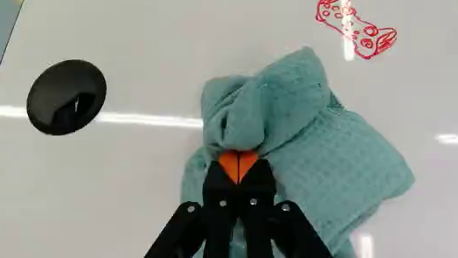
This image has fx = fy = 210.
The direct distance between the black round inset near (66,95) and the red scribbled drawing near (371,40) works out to 0.36m.
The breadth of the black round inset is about 0.09m.
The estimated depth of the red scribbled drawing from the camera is 0.24m.
